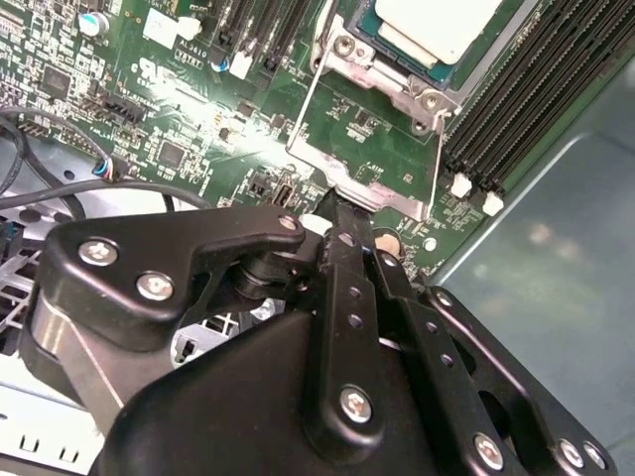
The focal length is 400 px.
Given 3 inches, is the cpu cover at (349, 61) nearer the camera than that?
No.
Does the spot at pixel (38, 287) sit beyond the 4 inches mark from the camera?
No.
Nearer to camera: the spot at pixel (112, 355), or the spot at pixel (208, 179)?
Looks like the spot at pixel (112, 355).
What is the distance between the cpu cover at (349, 61) and the spot at pixel (112, 355), measured point to point (inches)?
approx 5.9 inches
Let me know the depth of the spot at pixel (269, 70). Measure in inches.
Depth: 6.3 inches.
distance from the spot at pixel (497, 22) to the spot at pixel (584, 31) (inches)?
Around 1.5 inches, point to point.
In the actual world, the spot at pixel (38, 287) is how far from the spot at pixel (30, 383) (inches)?
About 5.5 inches, straight-line.
